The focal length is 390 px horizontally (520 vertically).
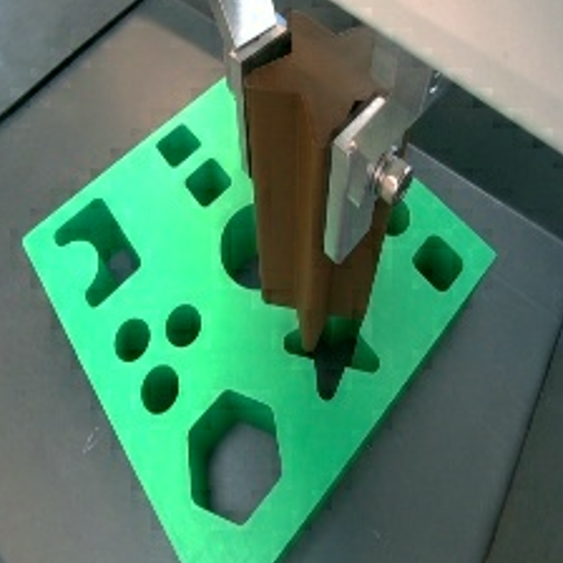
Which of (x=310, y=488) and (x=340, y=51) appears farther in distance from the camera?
(x=310, y=488)

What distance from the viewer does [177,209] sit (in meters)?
0.276

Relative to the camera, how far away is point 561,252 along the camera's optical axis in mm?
310

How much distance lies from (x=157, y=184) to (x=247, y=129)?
168 mm

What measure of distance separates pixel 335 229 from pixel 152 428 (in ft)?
0.491

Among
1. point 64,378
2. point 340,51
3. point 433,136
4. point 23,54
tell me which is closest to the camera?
point 340,51

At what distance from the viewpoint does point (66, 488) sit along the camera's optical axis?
0.844 ft

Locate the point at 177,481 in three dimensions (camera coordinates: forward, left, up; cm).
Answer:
(20.8, 5.5, -7.9)

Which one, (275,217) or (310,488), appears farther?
(310,488)

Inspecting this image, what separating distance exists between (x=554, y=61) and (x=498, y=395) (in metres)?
0.250

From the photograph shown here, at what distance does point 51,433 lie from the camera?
0.271 m

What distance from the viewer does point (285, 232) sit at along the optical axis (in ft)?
0.517

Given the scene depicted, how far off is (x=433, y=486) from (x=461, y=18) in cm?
23.4

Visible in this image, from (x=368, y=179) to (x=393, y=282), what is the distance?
152mm

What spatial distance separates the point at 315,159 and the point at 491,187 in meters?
0.276

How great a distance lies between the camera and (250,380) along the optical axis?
0.227 metres

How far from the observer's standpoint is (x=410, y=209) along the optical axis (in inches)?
10.59

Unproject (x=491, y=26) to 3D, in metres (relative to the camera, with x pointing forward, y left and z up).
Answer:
(0.064, -0.035, 0.032)

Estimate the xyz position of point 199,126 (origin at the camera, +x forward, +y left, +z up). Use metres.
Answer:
(0.307, 0.064, 0.092)

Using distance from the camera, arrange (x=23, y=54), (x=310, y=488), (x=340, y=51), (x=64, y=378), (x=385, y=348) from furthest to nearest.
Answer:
(x=23, y=54) > (x=64, y=378) > (x=385, y=348) > (x=310, y=488) > (x=340, y=51)

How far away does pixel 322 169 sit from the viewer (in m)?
0.115

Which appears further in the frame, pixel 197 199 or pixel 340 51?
pixel 197 199

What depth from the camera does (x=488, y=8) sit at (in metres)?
0.063
